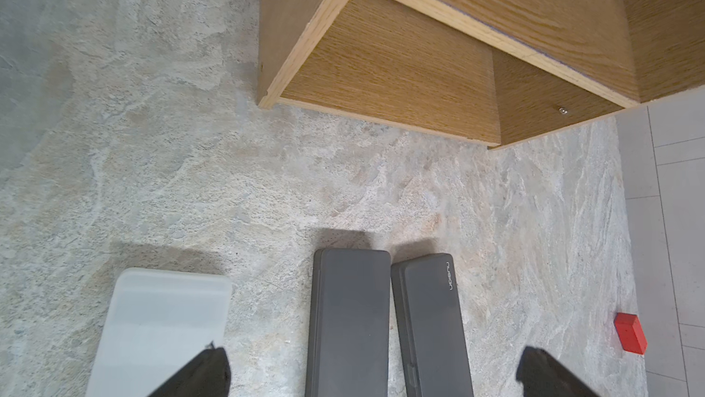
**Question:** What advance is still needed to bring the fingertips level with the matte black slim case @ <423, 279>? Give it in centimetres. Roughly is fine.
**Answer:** 17 centimetres in the pointing direction.

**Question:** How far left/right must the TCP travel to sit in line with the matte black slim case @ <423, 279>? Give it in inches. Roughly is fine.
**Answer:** I'd say 2 inches right.

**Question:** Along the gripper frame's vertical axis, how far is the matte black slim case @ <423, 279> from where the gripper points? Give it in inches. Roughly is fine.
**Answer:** You'd move 5 inches down.

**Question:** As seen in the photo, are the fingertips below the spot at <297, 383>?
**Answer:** No.

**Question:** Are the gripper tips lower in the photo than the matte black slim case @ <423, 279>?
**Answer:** Yes.

